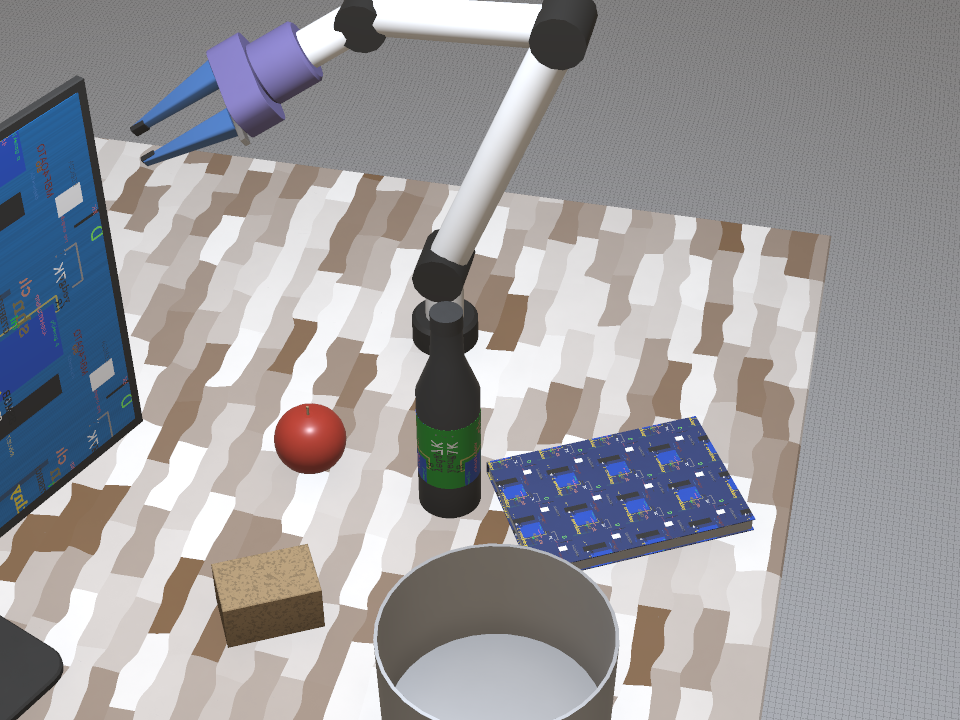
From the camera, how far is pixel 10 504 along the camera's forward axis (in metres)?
1.58

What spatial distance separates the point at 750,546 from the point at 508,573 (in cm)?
26.5

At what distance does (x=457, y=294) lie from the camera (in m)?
1.86

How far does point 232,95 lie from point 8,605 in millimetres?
536

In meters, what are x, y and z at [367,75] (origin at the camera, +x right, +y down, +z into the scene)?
(-0.225, -0.569, 3.682)

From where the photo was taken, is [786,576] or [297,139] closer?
[786,576]

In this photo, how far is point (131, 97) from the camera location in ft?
11.89

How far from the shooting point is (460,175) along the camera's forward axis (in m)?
3.42

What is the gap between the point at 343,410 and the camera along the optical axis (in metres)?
1.86

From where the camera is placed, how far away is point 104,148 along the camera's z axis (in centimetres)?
221.3

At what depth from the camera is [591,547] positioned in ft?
5.58

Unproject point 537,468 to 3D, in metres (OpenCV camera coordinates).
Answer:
(0.056, 0.105, 1.779)

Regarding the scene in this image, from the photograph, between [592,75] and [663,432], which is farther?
[592,75]

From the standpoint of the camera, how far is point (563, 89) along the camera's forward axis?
364.1cm

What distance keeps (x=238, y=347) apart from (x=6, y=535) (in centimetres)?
33.1

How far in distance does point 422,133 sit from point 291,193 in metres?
1.41

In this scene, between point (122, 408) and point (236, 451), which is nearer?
point (122, 408)
